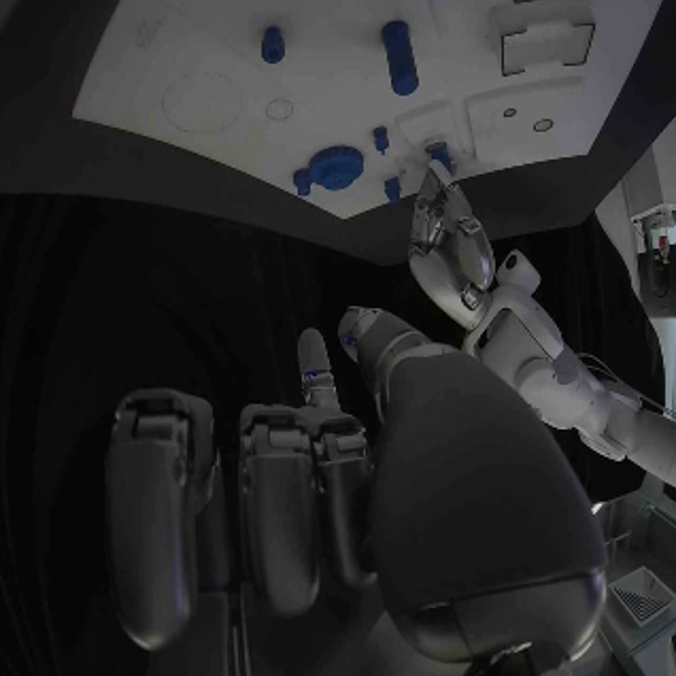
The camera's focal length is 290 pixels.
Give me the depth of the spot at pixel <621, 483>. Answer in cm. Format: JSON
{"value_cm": 87.8}
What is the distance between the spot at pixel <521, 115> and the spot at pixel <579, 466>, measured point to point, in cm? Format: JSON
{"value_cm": 134.9}
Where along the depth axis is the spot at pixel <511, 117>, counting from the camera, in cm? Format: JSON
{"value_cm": 22.3}
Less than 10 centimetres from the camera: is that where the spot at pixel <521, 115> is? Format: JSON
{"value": false}
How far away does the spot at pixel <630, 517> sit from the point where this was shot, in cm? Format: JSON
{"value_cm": 154.5}
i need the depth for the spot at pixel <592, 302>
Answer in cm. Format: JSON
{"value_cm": 104.0}
